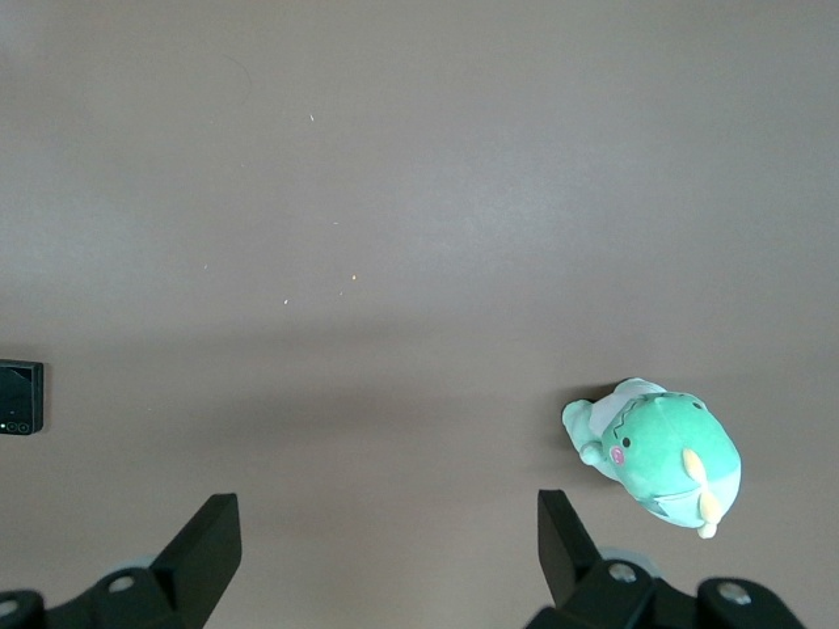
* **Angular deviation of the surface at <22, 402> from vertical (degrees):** 88 degrees
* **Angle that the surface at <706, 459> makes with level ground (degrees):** 22 degrees
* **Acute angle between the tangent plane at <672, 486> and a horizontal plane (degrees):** 27 degrees
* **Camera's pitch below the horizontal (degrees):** 83 degrees
